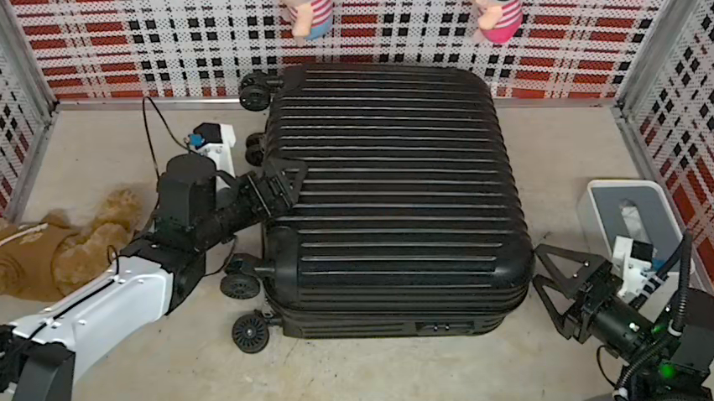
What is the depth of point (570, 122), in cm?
122.5
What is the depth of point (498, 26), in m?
1.010
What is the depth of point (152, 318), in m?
0.624
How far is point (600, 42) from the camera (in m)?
1.183
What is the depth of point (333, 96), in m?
0.935
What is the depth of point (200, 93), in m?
1.287
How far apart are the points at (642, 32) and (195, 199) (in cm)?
92.9
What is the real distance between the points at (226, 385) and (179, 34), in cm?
64.5
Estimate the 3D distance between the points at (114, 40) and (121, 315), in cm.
74.6
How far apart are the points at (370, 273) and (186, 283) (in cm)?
22.4
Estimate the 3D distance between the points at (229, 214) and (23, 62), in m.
0.649
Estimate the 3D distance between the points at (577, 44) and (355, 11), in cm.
43.9
